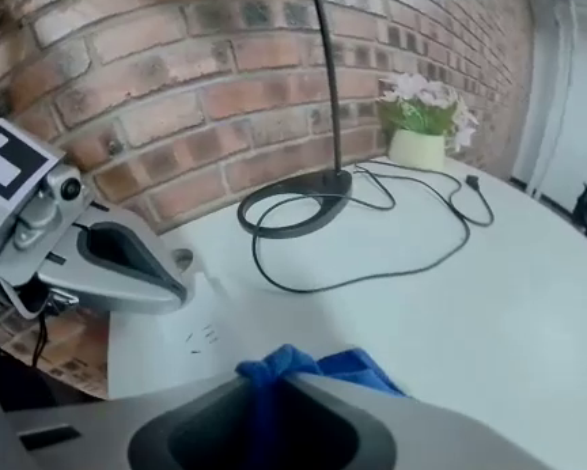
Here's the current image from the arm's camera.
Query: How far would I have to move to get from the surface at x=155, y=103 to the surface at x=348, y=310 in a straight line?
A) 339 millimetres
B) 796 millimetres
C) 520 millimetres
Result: A
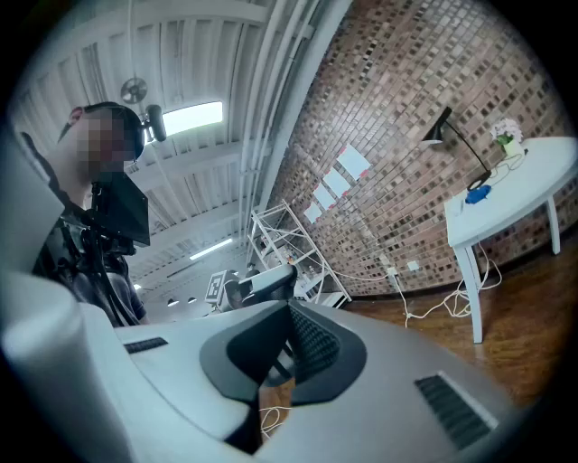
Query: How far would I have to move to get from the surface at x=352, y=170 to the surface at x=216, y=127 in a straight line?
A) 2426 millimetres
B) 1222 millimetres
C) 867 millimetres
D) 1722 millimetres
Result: D
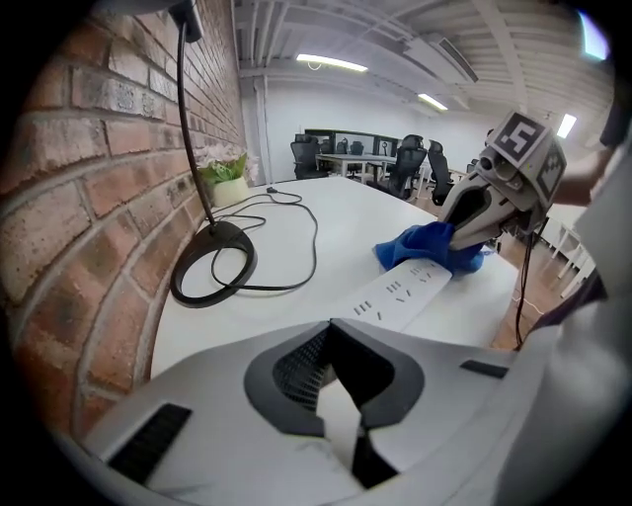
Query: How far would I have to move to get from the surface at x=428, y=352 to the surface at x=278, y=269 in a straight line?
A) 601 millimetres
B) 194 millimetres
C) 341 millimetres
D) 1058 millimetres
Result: B
